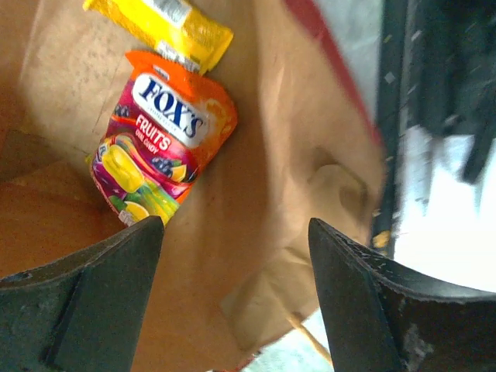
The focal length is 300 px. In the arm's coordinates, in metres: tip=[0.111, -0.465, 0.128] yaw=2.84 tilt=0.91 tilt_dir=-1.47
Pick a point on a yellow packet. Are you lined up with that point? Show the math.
Yellow packet: pixel (167, 22)
Where the gripper would land if lowered vertically: (313, 203)
Offset right in the image ~ -0.113 m
Offset up in the image ~ 0.151 m
Image right, in the arm's axes = (cos(yaw), sin(yaw)) = (cos(2.84), sin(2.84)) = (-0.955, 0.297)
Image up, in the arm's axes = (-sin(yaw), cos(yaw)) = (-0.297, -0.955)
Move = offset right * image right + offset up * image up = -0.113 * (-0.955, 0.297) + 0.151 * (-0.297, -0.955) = (0.063, -0.178) m
New position = tip + move = (0.111, -0.465) + (0.063, -0.178) = (0.174, -0.643) m
Distance to move = sqrt(0.063**2 + (-0.178)**2) = 0.189 m
Lined up (within 0.02 m)? 0.189 >= 0.02, so no
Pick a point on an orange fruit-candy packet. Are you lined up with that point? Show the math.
Orange fruit-candy packet: pixel (158, 147)
Where the gripper would land if lowered vertically: (313, 203)
Offset right in the image ~ -0.126 m
Offset up in the image ~ 0.048 m
Image right, in the arm's axes = (cos(yaw), sin(yaw)) = (cos(2.84), sin(2.84)) = (-0.955, 0.297)
Image up, in the arm's axes = (-sin(yaw), cos(yaw)) = (-0.297, -0.955)
Move = offset right * image right + offset up * image up = -0.126 * (-0.955, 0.297) + 0.048 * (-0.297, -0.955) = (0.106, -0.083) m
New position = tip + move = (0.111, -0.465) + (0.106, -0.083) = (0.217, -0.548) m
Distance to move = sqrt(0.106**2 + (-0.083)**2) = 0.135 m
Lined up (within 0.02 m)? 0.135 >= 0.02, so no
